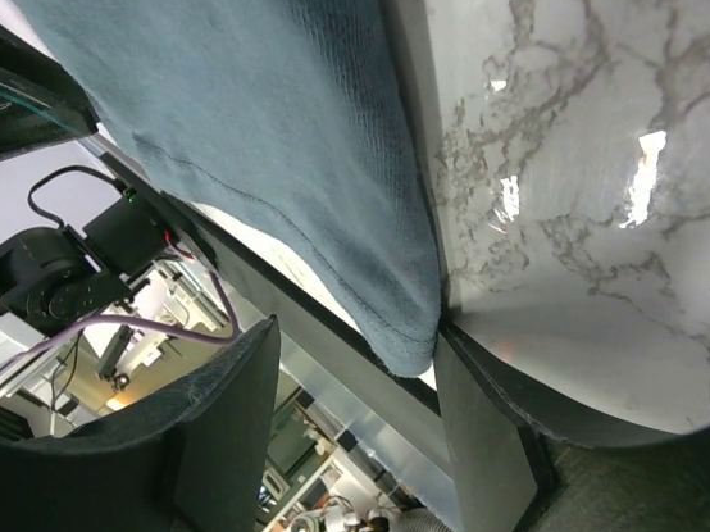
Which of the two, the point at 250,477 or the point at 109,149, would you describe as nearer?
the point at 250,477

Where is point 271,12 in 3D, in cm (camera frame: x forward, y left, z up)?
(8.0, 1.3, 4.1)

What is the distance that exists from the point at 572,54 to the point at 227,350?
0.297 feet

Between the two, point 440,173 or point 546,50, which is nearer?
point 546,50

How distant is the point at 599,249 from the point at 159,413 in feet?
0.242

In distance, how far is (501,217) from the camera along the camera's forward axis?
0.089 meters

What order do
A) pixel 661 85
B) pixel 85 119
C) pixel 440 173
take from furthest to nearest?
pixel 85 119
pixel 440 173
pixel 661 85

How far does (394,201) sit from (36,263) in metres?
0.409

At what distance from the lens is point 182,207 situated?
405 millimetres

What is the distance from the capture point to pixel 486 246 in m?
0.100

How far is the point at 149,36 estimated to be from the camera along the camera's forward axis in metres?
0.129

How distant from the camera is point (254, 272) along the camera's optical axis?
1.138 feet

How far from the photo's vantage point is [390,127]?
85 mm

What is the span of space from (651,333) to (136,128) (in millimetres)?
178

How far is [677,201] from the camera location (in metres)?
0.059

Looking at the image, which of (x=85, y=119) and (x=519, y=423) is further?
(x=85, y=119)

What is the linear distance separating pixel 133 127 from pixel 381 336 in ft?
0.393

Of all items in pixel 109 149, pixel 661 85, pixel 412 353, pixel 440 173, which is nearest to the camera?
pixel 661 85

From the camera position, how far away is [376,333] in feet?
0.510

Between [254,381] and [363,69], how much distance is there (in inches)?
2.75

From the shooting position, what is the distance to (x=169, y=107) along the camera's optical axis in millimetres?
158

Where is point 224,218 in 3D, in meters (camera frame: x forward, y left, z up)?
(0.299, 0.077, 0.028)

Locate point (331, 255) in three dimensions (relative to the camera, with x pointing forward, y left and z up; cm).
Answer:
(14.9, 0.7, 0.3)
